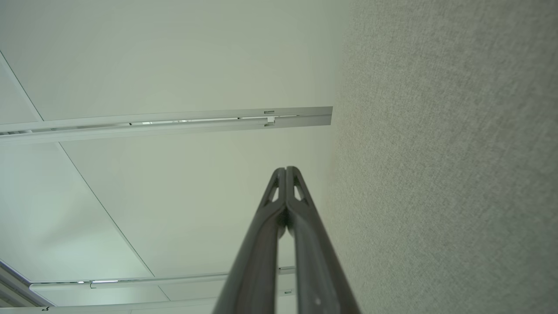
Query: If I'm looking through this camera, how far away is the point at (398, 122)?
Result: 20.1 centimeters
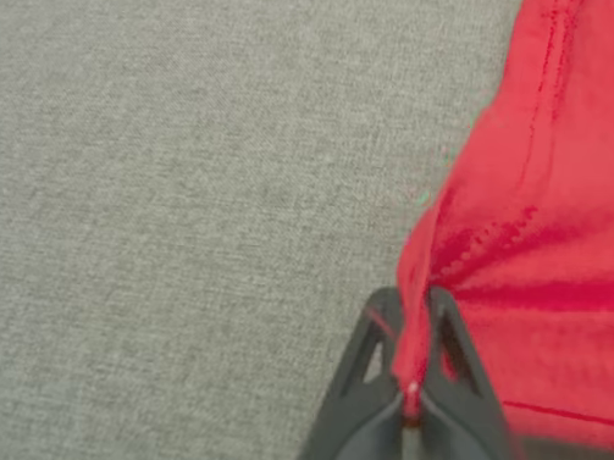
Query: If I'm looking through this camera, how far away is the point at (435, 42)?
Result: 19.9 centimeters
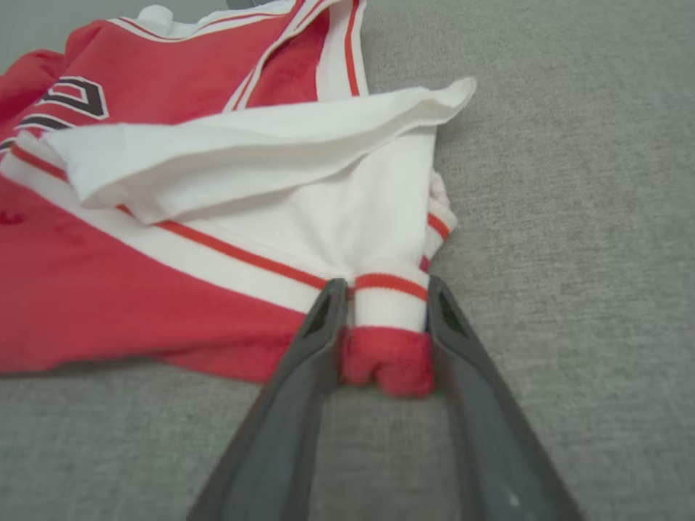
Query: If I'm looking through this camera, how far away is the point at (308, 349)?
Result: 7.5 centimeters
